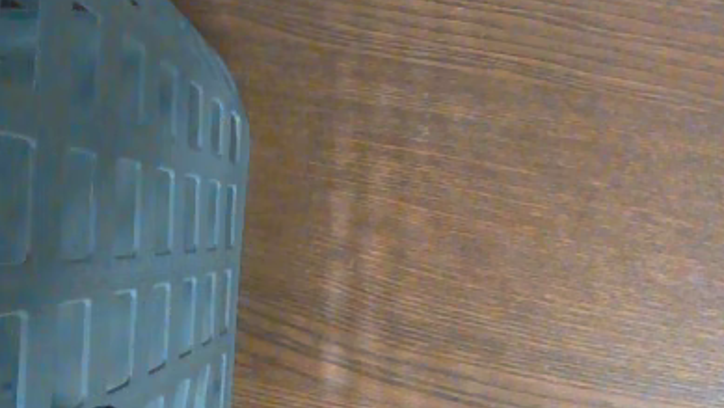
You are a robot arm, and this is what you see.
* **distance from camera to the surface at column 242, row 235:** 32 cm
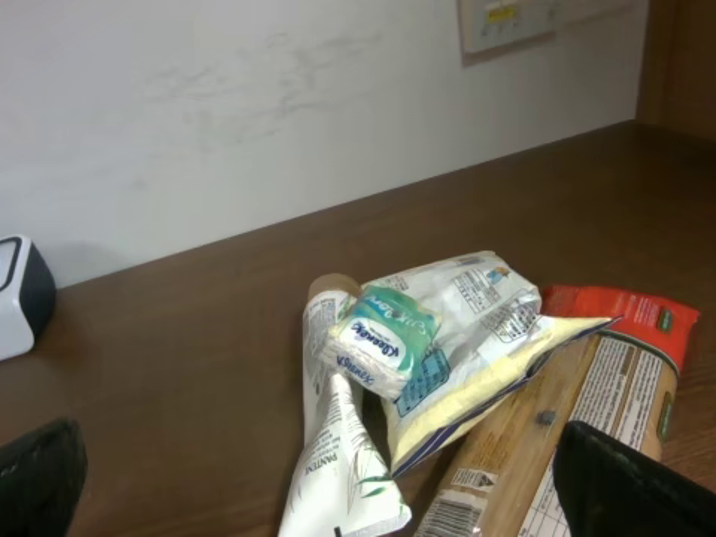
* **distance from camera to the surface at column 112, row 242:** 57 cm
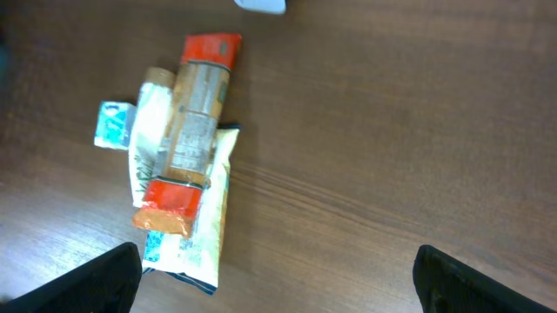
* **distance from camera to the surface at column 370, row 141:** 39 cm
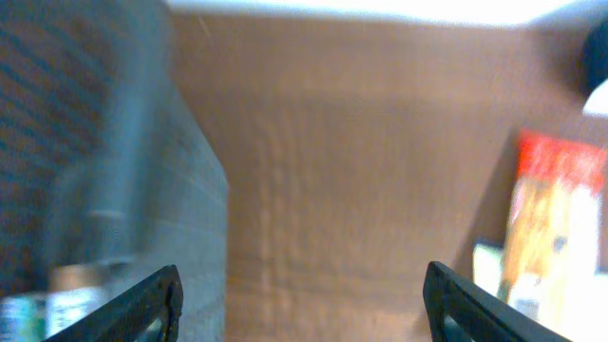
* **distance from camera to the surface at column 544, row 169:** 37 cm
